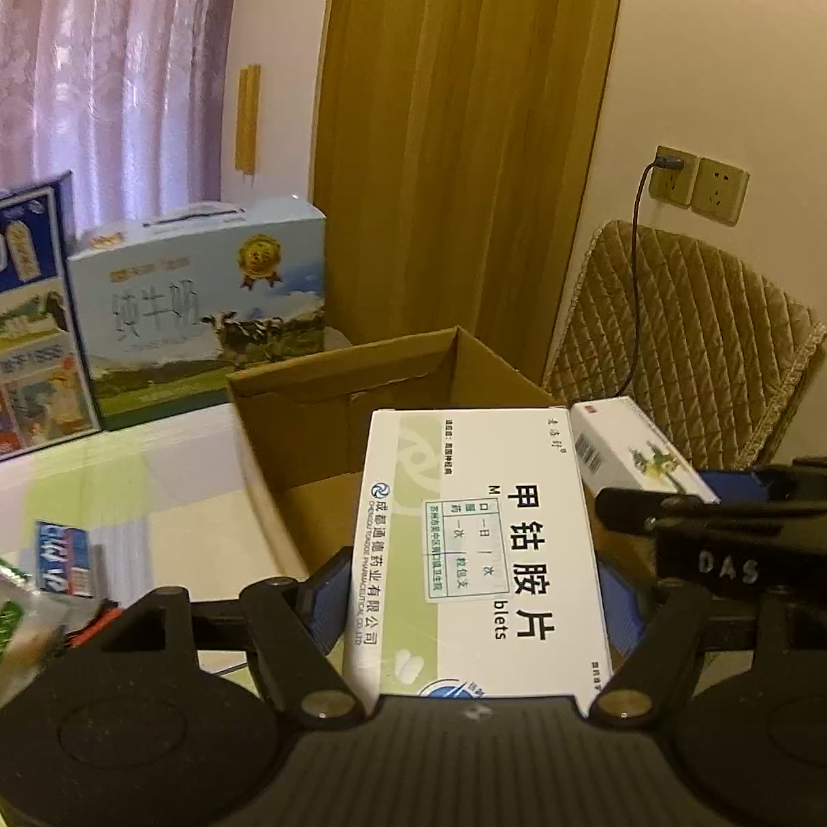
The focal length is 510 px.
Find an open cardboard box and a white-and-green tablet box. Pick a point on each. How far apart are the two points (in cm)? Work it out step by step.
Open cardboard box: pixel (346, 409), depth ≈ 42.1 cm
White-and-green tablet box: pixel (482, 545), depth ≈ 14.0 cm
Gap in the image plane ≈ 12.5 cm
Depth gap = 42.1 - 14.0 = 28.1 cm
Straight-line distance = √(gap in the image plane² + depth gap²) = √(12.5² + 28.1²) = 30.8 cm
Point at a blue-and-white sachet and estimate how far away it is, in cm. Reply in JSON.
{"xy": [67, 562], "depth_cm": 28.1}
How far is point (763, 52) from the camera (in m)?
0.484
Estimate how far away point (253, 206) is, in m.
0.484
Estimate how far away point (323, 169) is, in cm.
56.6
